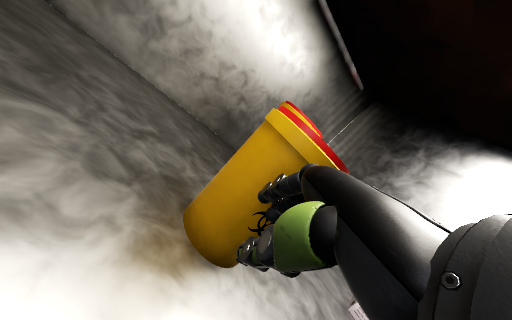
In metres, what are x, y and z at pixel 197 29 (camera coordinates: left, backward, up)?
(0.183, -0.625, 0.409)

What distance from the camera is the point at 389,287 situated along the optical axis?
5.3cm

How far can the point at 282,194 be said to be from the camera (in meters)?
0.170

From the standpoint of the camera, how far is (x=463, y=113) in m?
0.627

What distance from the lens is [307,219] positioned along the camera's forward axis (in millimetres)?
87

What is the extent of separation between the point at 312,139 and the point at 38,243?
251mm

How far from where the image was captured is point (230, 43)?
0.674 meters

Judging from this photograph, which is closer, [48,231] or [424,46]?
[48,231]

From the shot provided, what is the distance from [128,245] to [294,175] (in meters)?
0.180

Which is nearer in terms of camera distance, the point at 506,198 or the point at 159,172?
the point at 159,172

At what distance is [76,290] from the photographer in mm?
145

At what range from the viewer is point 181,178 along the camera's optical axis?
367 millimetres

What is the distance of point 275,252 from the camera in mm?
102

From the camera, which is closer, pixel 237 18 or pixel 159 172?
pixel 159 172

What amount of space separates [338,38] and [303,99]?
9.80 inches

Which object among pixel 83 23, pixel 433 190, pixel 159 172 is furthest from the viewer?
pixel 433 190

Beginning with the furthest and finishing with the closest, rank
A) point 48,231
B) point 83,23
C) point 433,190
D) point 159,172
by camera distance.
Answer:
1. point 433,190
2. point 83,23
3. point 159,172
4. point 48,231

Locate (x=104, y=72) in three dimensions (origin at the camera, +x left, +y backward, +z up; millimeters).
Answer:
(344, -453, 199)

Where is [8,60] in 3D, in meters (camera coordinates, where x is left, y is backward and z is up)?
(0.322, -0.260, 0.129)

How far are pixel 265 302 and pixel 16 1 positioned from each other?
2.335 ft

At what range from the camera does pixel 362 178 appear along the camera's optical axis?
83.9 cm

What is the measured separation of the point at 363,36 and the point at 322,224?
33.97 inches

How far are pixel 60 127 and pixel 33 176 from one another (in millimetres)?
92
